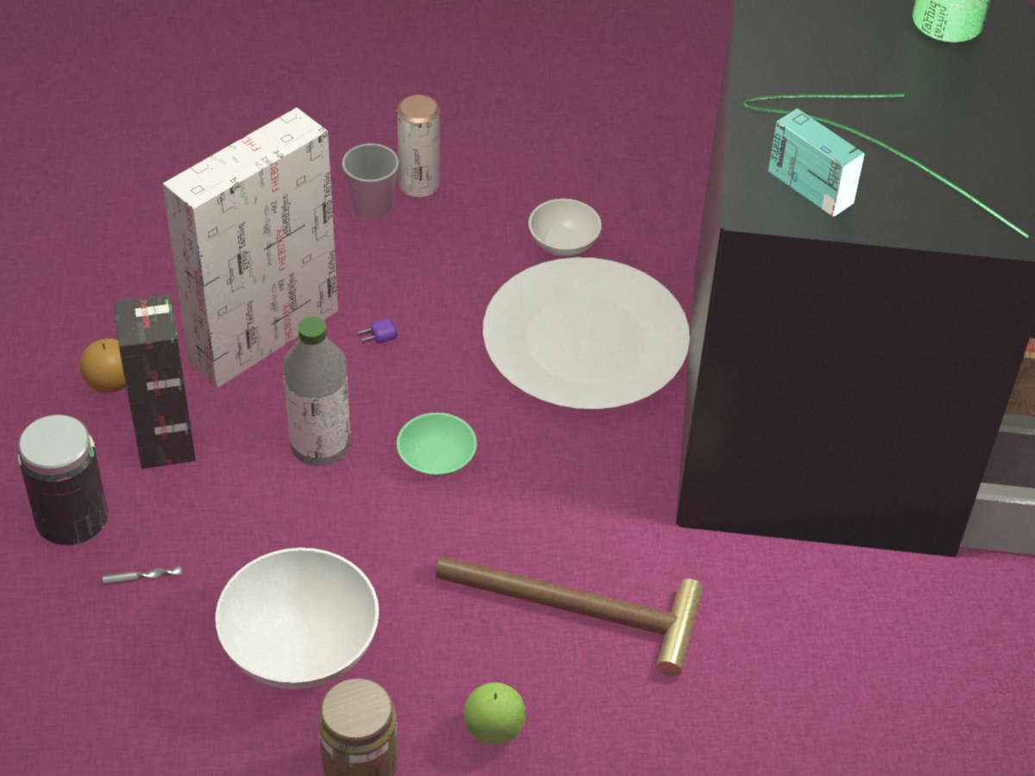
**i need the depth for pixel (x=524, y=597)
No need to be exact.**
Its depth is about 7 feet.

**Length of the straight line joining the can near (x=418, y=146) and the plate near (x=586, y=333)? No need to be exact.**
Estimated: 1 foot.

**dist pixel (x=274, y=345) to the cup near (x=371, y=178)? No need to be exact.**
The distance is about 1 foot.

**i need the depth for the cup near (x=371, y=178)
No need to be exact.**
Approximately 8 feet.

